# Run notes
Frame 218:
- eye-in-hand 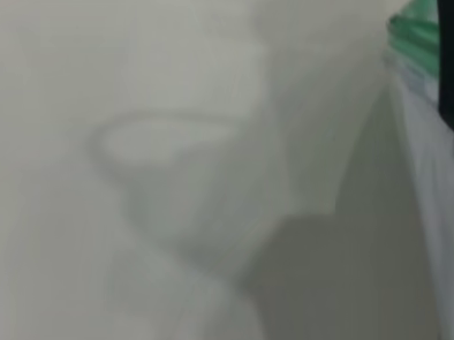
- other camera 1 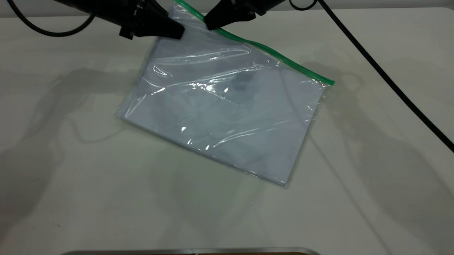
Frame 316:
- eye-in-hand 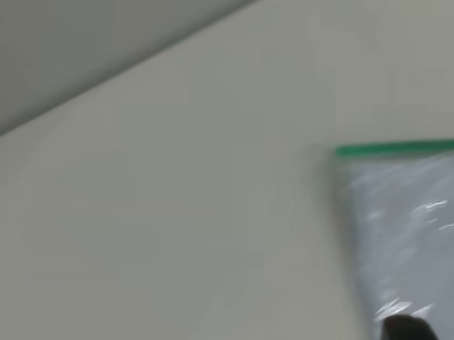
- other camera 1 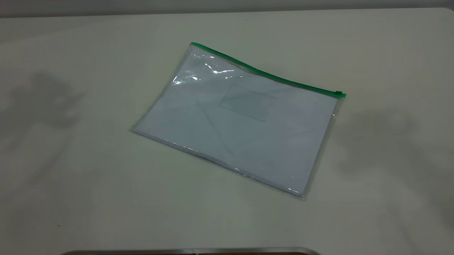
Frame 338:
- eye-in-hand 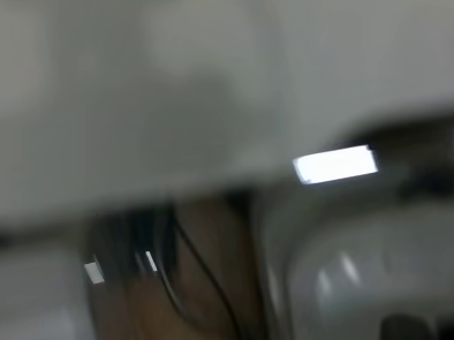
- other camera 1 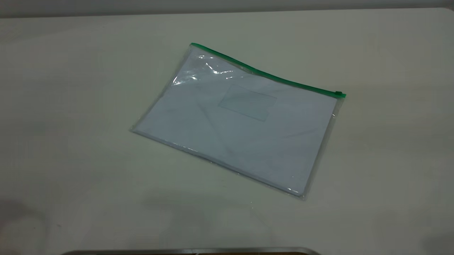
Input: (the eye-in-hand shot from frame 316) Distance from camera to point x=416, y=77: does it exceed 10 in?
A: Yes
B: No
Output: A
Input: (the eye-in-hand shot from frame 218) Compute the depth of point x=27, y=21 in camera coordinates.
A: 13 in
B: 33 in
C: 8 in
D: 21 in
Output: A
